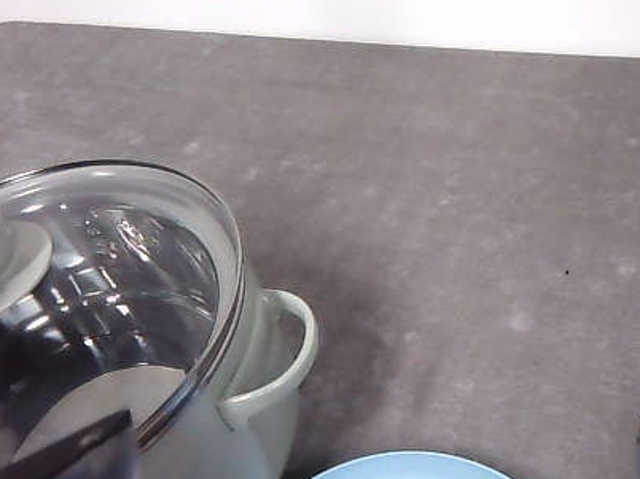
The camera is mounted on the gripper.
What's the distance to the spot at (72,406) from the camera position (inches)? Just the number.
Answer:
18.6
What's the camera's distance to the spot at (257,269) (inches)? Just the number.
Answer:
22.2
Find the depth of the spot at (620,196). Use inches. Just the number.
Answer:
21.4
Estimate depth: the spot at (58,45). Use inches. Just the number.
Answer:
35.7
